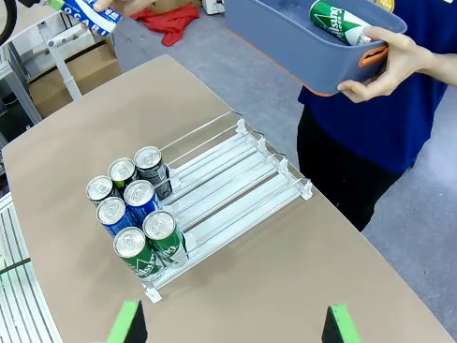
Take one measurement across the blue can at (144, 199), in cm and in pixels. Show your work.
Real size: about 4.7 cm
Edge pixels: (129, 208), (155, 194)
Apparent size = sqrt((155 - 129)^2 + (208 - 194)^2) = 30 px
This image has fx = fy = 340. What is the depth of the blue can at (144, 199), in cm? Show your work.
Distance from the camera = focal length * real size / apparent size = 340 * 4.7 / 30 = 53.3 cm
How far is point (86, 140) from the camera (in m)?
0.808
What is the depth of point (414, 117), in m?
0.593
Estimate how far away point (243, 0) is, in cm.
43.8
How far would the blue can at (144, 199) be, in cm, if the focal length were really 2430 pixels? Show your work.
Distance from the camera = focal length * real size / apparent size = 2430 * 4.7 / 30 = 380.7 cm
